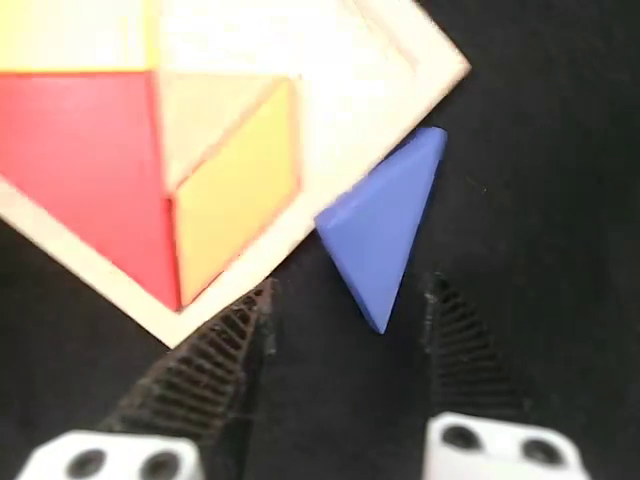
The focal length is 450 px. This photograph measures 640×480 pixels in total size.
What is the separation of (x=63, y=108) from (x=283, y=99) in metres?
0.061

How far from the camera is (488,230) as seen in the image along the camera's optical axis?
0.152 m

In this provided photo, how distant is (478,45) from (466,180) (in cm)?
4.1

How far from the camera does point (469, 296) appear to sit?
15.7 cm

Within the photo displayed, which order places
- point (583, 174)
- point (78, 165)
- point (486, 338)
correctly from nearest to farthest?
point (486, 338) < point (78, 165) < point (583, 174)

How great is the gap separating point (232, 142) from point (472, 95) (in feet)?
0.249

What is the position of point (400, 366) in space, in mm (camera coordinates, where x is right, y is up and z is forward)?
(30, -47, 160)

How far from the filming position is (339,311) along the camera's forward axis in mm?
153

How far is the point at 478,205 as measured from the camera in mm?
150

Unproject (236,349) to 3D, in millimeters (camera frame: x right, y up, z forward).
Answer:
(-17, -26, 101)

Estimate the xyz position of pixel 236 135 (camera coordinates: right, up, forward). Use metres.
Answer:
(-0.023, 0.028, 0.132)

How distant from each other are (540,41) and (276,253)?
105 millimetres

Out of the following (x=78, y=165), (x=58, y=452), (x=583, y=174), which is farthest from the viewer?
(x=583, y=174)

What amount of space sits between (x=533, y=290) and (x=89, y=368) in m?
0.152

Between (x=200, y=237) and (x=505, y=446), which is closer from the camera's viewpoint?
(x=505, y=446)

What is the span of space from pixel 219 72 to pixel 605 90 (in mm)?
122

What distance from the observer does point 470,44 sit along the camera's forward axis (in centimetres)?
13.9

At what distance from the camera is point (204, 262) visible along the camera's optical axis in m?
0.139

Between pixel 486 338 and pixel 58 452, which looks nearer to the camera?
pixel 58 452

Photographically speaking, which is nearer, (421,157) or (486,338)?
(486,338)

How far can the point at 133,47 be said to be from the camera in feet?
0.411

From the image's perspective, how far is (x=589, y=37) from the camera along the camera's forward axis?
142 mm

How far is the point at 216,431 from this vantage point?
8.1 centimetres
